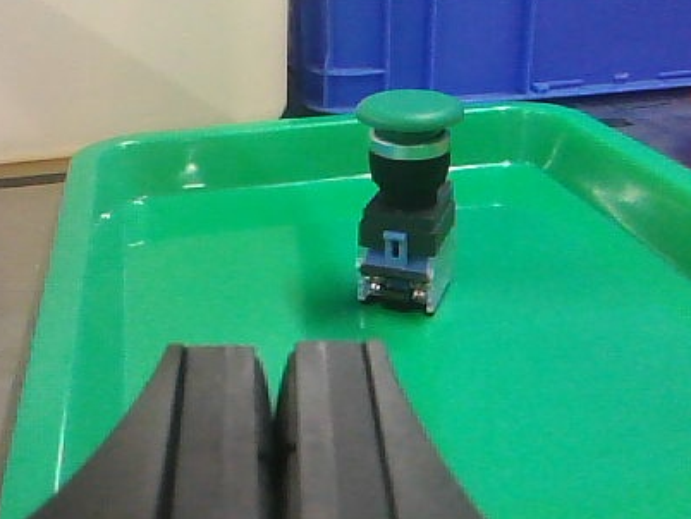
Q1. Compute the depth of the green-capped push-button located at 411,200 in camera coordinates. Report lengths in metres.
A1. 0.299 metres

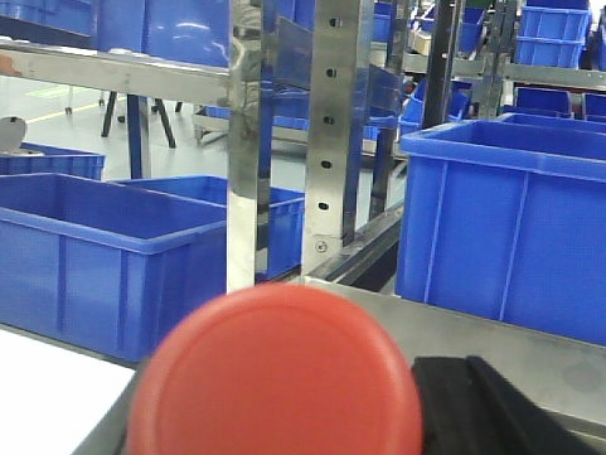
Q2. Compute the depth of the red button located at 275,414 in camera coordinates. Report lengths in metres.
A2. 0.082 metres

